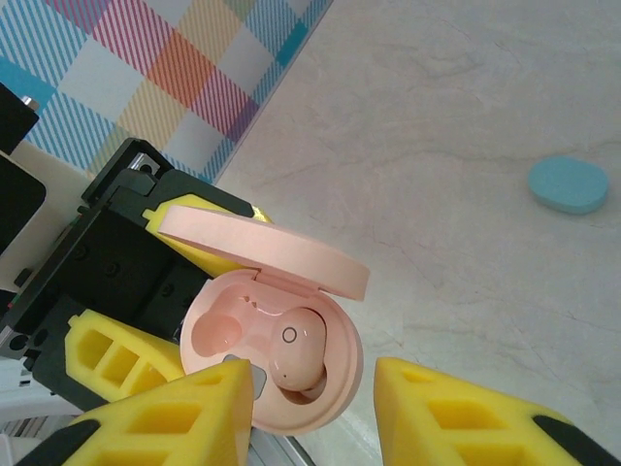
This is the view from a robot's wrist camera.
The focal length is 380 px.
Would you be wrong to say the closed light blue case seen at <568, 184> is in neither the centre nor the left of the picture?
Options: no | yes
no

Is the closed light blue case seen at <568, 184> closer to the image's left edge than to its right edge?
Options: no | yes
no

